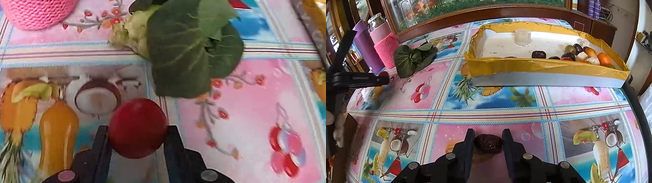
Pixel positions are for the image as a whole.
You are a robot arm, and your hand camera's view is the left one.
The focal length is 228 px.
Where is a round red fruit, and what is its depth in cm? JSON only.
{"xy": [138, 129], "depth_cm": 10.4}
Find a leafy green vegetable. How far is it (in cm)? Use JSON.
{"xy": [187, 42], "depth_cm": 14.8}
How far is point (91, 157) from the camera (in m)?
0.087
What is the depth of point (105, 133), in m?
0.109
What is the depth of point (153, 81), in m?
0.175
